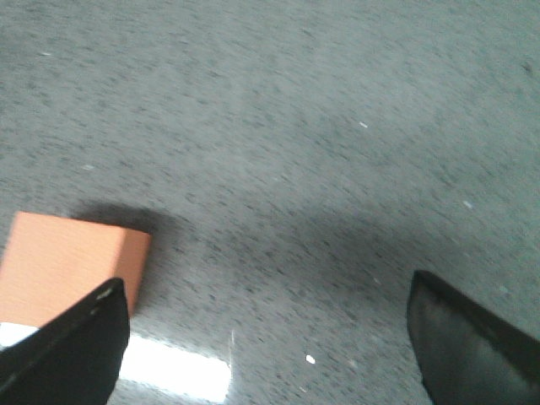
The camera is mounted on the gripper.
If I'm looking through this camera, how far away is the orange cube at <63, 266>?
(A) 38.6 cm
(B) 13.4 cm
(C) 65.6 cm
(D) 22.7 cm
D

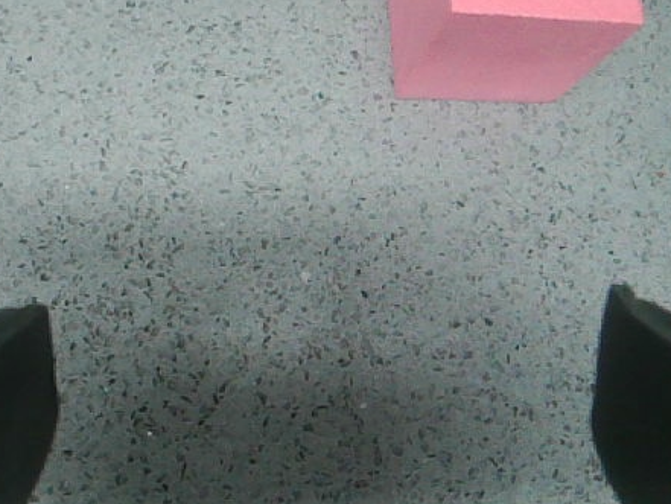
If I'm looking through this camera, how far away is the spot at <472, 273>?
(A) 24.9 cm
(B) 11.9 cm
A

